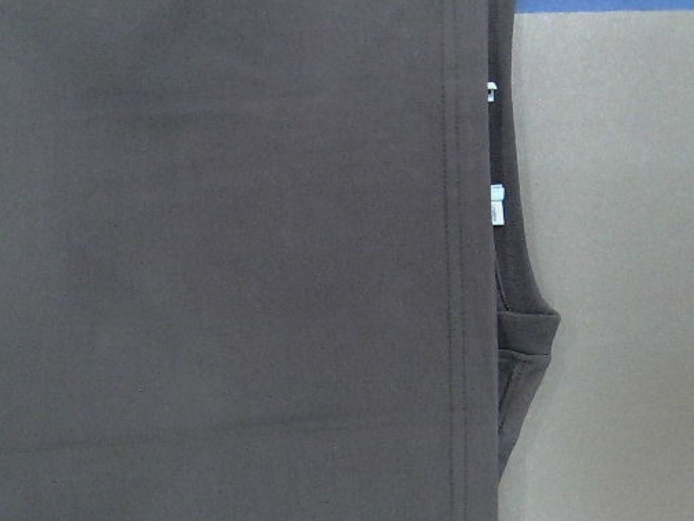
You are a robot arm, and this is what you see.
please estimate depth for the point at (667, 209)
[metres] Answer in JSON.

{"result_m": 0.30}

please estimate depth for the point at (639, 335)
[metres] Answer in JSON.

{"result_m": 0.29}

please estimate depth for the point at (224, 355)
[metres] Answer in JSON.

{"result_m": 0.30}

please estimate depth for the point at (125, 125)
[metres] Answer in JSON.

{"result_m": 0.32}

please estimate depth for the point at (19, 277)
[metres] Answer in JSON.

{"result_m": 0.31}

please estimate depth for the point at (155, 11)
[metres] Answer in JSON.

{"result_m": 0.32}

